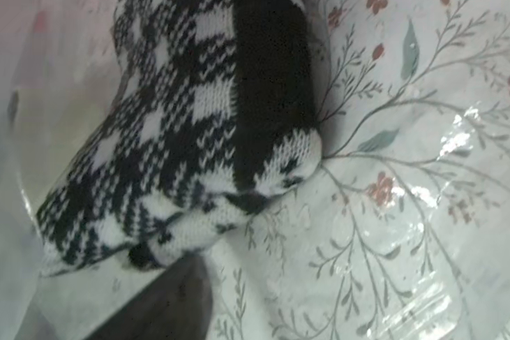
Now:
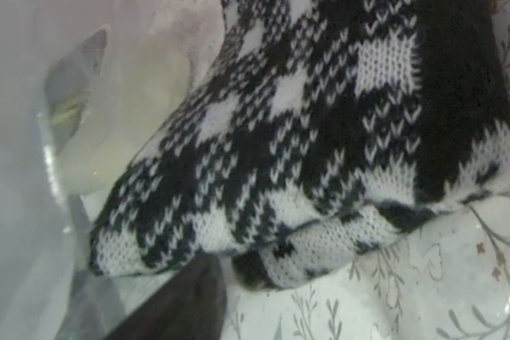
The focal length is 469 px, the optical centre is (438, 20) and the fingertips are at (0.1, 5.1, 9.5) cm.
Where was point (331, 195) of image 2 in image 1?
[182, 193]
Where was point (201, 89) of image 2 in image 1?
[99, 127]
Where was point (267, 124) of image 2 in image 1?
[137, 150]
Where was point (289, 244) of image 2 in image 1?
[169, 233]
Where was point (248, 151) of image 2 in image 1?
[125, 171]
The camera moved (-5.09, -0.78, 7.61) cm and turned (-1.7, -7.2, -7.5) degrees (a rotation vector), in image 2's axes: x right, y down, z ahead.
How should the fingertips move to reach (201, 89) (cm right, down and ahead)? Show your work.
In image 1: (99, 127)
Lens distortion: small, but non-square pixels can throw off triangulation
Depth by eye ≈ 21.1 cm
Right of the camera ≈ -10.7 cm
Down from the camera ≈ 2.9 cm
Offset = (right, down, depth) - fingertips = (-10.7, 2.9, 21.1) - (0.1, 5.1, 9.5) = (-10.8, -2.2, 11.6) cm
Would closing now pinch that exact spot? no
